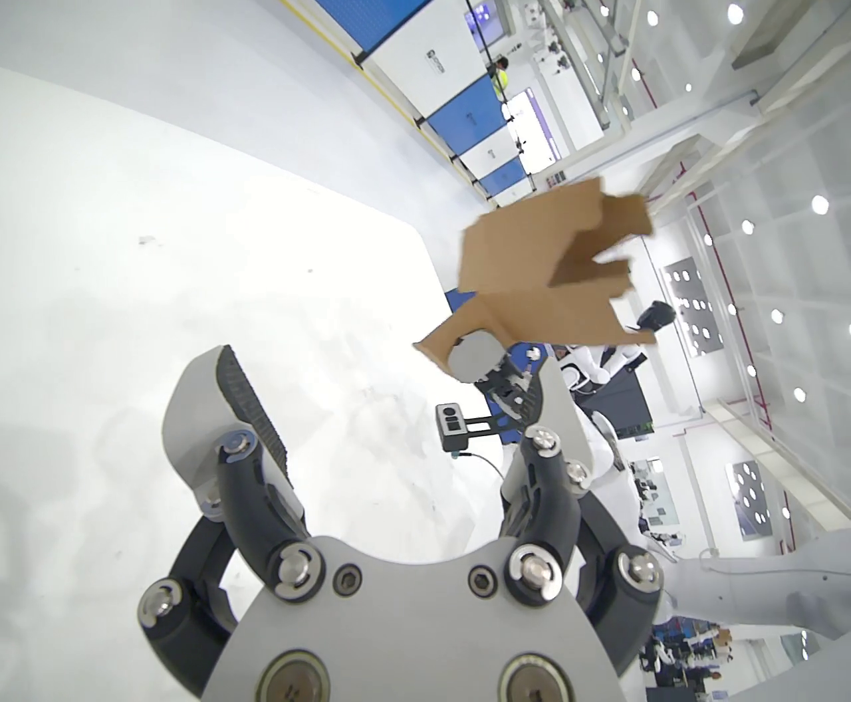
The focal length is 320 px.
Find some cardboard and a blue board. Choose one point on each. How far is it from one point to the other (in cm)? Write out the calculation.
Cardboard: at (539, 284), depth ≈ 25.4 cm
Blue board: at (471, 116), depth ≈ 427.2 cm
Gap across the image ≈ 337.6 cm
Depth gap = 427.2 - 25.4 = 401.8 cm
Distance = √(gap across the image² + depth gap²) = √(337.6² + 401.8²) = 524.8 cm
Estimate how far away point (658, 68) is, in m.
4.804
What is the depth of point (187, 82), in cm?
118.8
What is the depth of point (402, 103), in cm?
374.1
